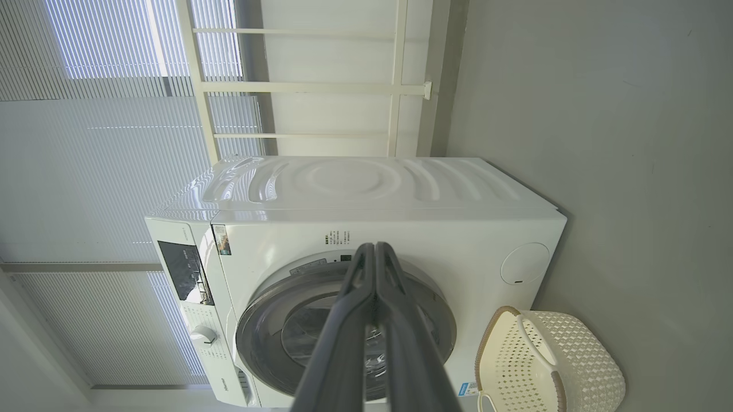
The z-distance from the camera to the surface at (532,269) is 559 mm.
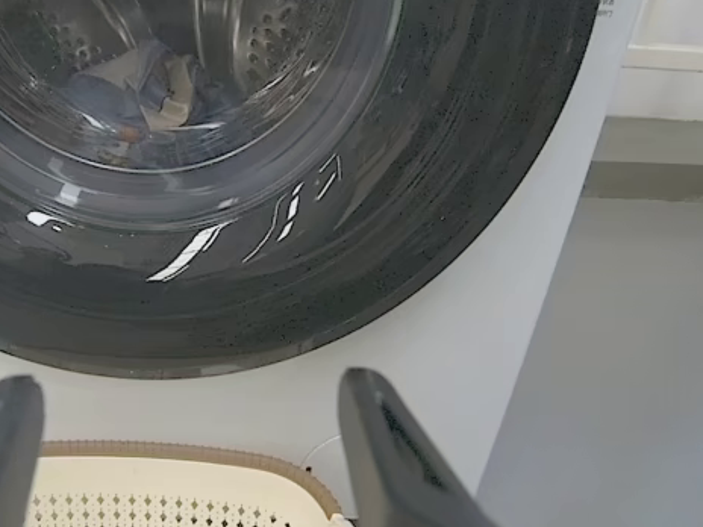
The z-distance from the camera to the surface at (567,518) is 689 mm.
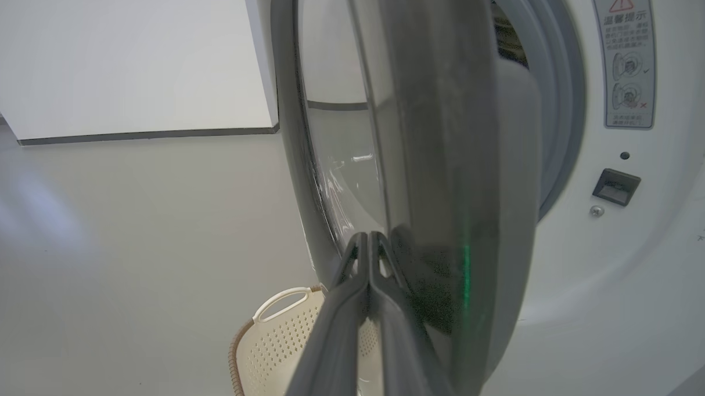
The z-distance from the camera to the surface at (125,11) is 1226 mm.
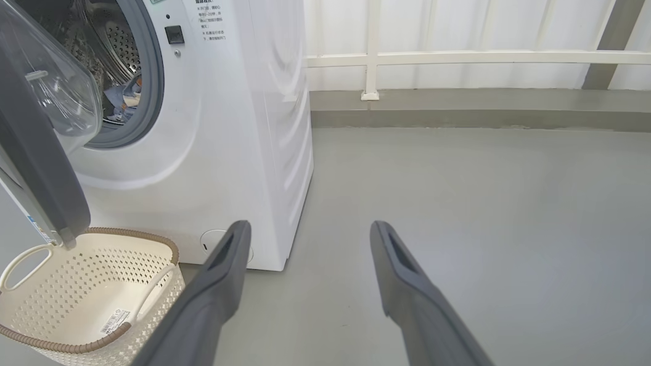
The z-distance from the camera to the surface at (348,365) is 450 mm.
